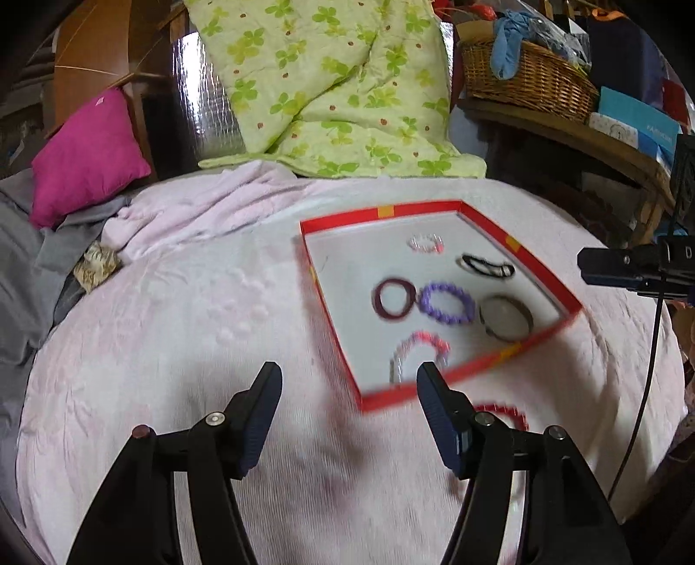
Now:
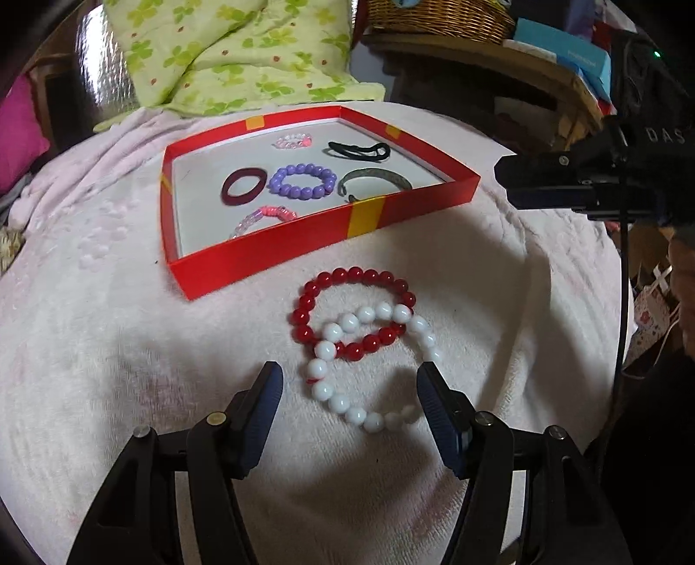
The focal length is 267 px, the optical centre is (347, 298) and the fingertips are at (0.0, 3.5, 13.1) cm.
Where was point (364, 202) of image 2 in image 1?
[508, 349]
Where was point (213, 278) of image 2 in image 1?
[387, 404]
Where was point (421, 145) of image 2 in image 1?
[539, 266]
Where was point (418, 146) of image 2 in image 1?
[536, 267]
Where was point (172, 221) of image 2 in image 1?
[332, 329]
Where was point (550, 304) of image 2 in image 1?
[615, 426]
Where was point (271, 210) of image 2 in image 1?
[427, 337]
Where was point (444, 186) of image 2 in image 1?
[561, 321]
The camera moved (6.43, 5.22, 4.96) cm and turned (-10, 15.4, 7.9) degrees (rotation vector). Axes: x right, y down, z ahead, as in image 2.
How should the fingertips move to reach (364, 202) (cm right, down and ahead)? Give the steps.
Match in image 1: (508, 349)
Lens distortion: too large to triangulate
Depth by eye ≈ 15.9 cm
Right of the camera ≈ 1.1 cm
Down from the camera ≈ -6.0 cm
From the fingertips = (right, down, depth) - fingertips = (1.1, -6.0, 15.9) - (0.0, 3.5, 13.1) = (1.1, -9.5, 2.8) cm
Between the fingers? no
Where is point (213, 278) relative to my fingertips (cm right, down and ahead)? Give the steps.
Match in image 1: (387, 404)
Lens distortion: too large to triangulate
Depth by eye ≈ 13.9 cm
Right of the camera ≈ -7.7 cm
Down from the camera ≈ -1.1 cm
From the fingertips = (right, down, depth) - fingertips = (-7.7, -1.1, 13.9) - (0.0, 3.5, 13.1) = (-7.7, -4.6, 0.8) cm
Between the fingers? no
